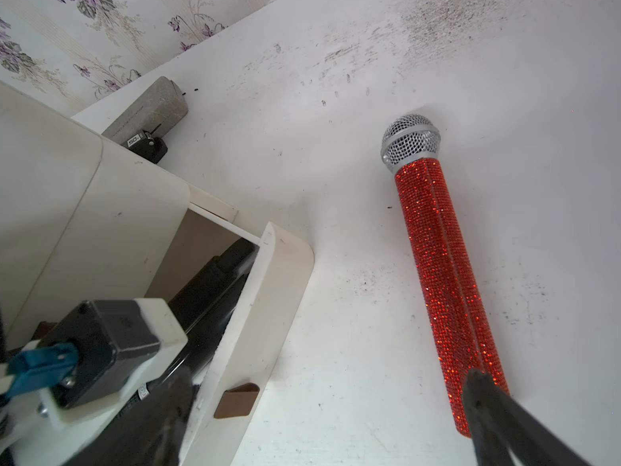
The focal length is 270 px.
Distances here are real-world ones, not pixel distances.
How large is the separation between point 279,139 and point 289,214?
9.8 centimetres

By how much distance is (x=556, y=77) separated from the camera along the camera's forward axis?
22.7cm

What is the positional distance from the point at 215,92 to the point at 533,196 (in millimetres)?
423

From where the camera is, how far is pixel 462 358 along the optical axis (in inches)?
6.95

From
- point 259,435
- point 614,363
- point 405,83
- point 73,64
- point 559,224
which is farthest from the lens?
point 73,64

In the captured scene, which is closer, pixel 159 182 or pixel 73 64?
pixel 159 182

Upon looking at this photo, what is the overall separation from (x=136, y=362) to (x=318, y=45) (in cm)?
37.6

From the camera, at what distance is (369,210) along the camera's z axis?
26.6 cm

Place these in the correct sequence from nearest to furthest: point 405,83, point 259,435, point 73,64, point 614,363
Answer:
point 614,363, point 259,435, point 405,83, point 73,64

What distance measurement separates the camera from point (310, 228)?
28.7cm

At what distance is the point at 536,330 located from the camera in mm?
190

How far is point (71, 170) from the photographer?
7.21 inches

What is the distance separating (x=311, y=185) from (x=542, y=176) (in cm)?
21.0

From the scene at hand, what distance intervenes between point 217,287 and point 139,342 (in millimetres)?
141

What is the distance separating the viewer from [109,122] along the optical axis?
52.6cm

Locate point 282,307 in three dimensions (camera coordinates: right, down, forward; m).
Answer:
(-0.025, 0.063, 0.244)

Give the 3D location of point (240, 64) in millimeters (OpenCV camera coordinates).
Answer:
(-105, -238, 409)

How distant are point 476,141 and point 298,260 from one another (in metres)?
0.193

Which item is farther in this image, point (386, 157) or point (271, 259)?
point (386, 157)

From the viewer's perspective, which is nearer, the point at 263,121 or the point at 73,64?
the point at 263,121

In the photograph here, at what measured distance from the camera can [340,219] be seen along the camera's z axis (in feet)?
0.908

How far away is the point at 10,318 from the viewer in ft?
0.609

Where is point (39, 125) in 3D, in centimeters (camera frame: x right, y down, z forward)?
(-16.3, -6.0, 16.9)
